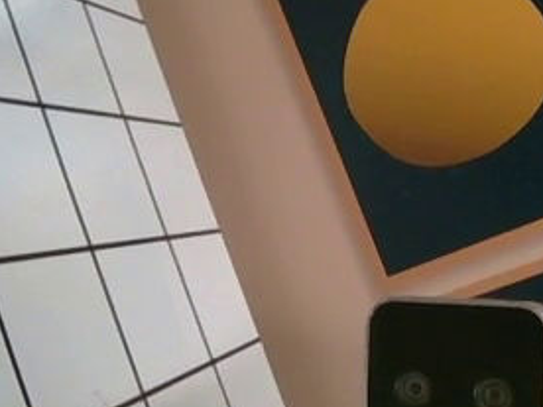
Q1. Of pixel x=331, y=240 and pixel x=195, y=390, which has the smaller depth?
(A) pixel x=331, y=240
(B) pixel x=195, y=390
A1. B

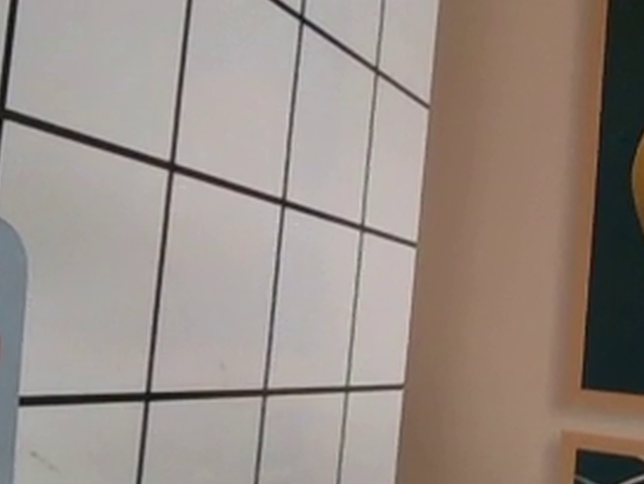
Q2. Of pixel x=290, y=433 and pixel x=426, y=41, which has the smaller depth?
(A) pixel x=290, y=433
(B) pixel x=426, y=41
A2. A

